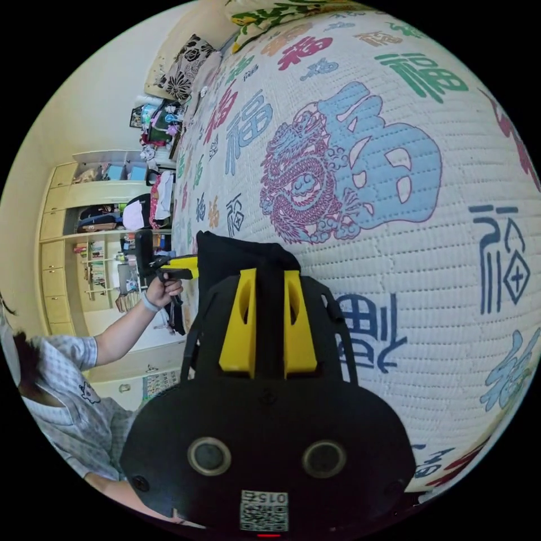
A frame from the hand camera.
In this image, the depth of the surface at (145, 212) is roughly 124 cm.
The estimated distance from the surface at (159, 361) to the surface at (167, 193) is 223 cm.
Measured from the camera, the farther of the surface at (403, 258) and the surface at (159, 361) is the surface at (159, 361).
